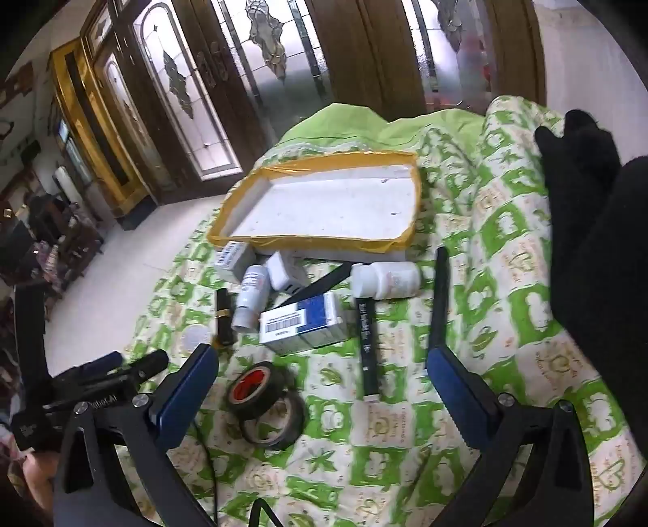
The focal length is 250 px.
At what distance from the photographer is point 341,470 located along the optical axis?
0.155 meters

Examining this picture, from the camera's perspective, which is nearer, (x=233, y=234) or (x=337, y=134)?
(x=233, y=234)

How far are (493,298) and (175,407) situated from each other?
0.611ft

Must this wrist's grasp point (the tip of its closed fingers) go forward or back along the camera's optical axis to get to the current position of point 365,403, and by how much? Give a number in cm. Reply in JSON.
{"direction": "forward", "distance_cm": 6.1}

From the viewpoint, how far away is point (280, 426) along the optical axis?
0.194 meters

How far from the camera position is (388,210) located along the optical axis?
33.1 cm

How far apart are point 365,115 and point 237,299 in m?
0.508

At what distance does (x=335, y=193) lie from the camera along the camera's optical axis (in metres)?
0.395

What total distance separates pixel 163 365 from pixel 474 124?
0.676 m

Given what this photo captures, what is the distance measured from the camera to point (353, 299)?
0.261 metres

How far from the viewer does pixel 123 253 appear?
1821mm

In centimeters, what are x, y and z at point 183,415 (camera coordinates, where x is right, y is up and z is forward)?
(-4.9, -5.0, 6.6)

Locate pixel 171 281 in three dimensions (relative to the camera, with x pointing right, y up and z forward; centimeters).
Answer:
(-24.7, -1.3, 35.0)

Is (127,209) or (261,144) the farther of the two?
(127,209)

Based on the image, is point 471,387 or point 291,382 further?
point 291,382

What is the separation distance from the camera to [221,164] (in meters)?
1.612

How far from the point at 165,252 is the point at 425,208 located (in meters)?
1.721

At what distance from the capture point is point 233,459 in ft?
0.581

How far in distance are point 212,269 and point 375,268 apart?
0.251 m

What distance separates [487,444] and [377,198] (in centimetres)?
34.7

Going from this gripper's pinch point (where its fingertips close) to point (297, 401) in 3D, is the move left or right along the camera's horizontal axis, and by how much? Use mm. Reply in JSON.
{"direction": "left", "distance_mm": 24}

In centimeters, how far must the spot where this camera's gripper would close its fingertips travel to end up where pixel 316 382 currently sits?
10.7

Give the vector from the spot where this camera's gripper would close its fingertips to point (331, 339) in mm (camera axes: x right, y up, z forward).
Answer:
(6, -27, 101)

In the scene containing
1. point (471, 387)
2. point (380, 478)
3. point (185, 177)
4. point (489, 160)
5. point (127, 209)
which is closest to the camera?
point (471, 387)

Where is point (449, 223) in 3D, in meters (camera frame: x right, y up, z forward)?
(0.162, 0.064, 0.288)

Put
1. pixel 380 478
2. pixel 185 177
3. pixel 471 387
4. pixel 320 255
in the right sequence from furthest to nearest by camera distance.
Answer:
pixel 185 177 → pixel 320 255 → pixel 380 478 → pixel 471 387

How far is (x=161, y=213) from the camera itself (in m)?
2.077
